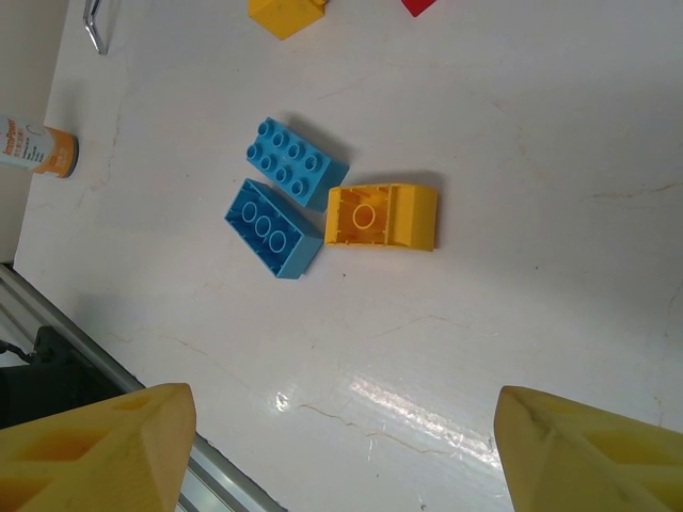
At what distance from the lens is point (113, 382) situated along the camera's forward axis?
0.377 meters

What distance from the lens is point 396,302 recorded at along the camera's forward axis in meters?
0.223

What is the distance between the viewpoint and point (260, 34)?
306 millimetres

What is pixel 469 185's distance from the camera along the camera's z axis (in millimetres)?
206

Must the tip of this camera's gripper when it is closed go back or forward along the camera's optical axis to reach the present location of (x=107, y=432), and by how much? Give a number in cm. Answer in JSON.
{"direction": "back", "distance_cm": 2.4}

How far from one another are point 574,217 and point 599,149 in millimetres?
30

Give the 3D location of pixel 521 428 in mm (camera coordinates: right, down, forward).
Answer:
(36, 34, 82)

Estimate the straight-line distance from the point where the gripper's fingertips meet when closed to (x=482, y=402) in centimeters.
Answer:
12.3

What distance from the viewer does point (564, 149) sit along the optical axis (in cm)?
18.2

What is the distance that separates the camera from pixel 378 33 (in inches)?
9.66

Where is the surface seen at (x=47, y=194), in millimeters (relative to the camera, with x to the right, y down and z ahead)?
(-358, -75, 510)

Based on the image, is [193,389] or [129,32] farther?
[129,32]

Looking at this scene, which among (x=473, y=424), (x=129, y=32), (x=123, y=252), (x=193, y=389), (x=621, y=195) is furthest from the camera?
(x=129, y=32)

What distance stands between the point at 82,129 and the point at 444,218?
445mm

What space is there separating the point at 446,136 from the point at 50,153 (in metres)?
0.434

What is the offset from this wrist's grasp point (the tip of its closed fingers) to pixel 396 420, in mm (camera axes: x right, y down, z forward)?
(28, 52, 123)

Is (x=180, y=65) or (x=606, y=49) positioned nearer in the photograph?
(x=606, y=49)

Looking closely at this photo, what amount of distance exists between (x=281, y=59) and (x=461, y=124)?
14.8 centimetres

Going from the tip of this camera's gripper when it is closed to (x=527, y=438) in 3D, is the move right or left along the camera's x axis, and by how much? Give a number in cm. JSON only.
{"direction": "right", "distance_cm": 3.5}

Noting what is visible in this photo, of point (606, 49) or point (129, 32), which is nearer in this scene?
point (606, 49)

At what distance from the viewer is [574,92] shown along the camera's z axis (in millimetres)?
182

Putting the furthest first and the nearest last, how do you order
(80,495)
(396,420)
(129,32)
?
(129,32)
(396,420)
(80,495)

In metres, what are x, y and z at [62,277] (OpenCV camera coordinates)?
(-0.309, 0.024, 0.463)

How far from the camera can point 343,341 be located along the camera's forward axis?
0.789 feet

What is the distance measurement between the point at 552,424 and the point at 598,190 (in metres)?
0.136

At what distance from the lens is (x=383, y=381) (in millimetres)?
223

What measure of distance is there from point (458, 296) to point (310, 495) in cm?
14.8
